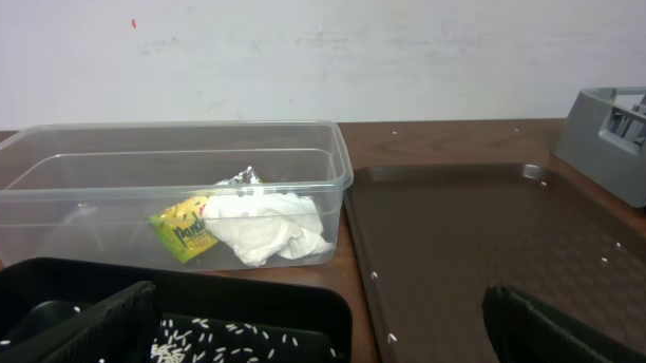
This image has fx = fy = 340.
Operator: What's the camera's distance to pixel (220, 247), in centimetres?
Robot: 30.1 centimetres
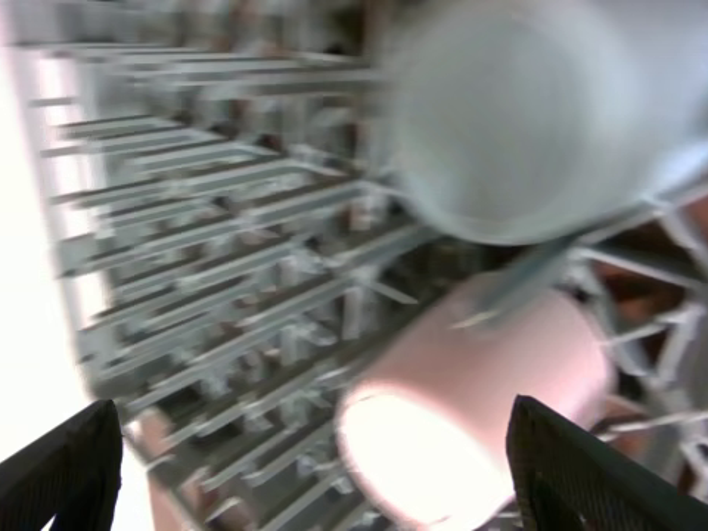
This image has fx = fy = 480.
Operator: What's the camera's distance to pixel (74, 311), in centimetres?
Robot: 42.4 centimetres
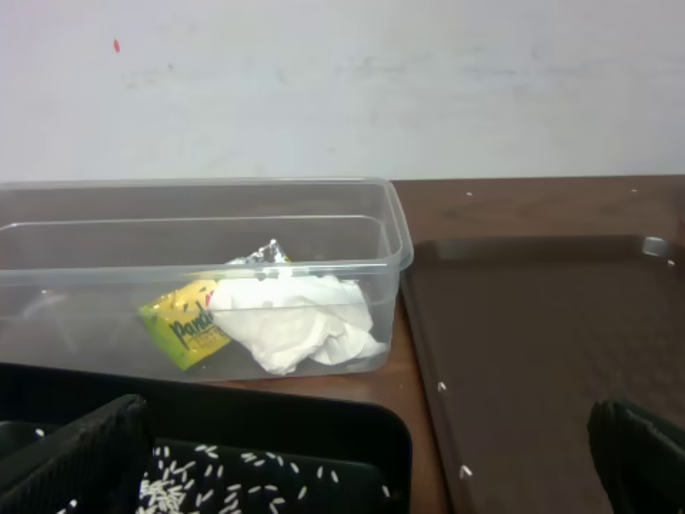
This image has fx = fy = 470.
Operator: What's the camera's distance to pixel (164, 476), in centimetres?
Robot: 26.2 centimetres
